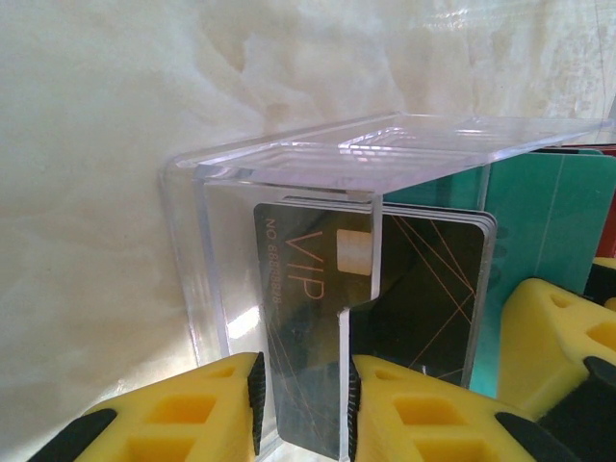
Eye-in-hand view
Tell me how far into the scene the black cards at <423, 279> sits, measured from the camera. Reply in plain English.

The camera is 8.5 centimetres from the black cards at <423, 279>.

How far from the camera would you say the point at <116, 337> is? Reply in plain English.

Estimated at 8.8 centimetres.

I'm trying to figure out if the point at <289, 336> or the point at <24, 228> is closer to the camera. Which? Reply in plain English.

the point at <24, 228>

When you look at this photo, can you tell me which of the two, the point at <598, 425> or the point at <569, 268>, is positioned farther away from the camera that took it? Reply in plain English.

The point at <569, 268> is more distant.

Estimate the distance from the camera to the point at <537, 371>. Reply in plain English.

8.2 centimetres, roughly.

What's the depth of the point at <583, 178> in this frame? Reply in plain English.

About 9.3 centimetres.

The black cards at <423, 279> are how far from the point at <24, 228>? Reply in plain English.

Around 8.1 centimetres, point to point.

